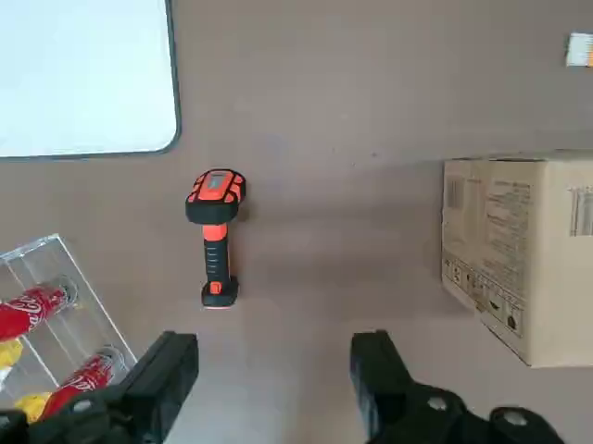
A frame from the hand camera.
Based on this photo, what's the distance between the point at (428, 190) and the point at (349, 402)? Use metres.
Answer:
0.382 metres
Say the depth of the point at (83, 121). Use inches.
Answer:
20.9 inches
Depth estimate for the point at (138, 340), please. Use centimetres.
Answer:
59.5 centimetres
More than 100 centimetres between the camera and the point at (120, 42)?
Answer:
no
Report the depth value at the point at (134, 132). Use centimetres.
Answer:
53.2 centimetres
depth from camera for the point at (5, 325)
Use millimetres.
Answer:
441 millimetres
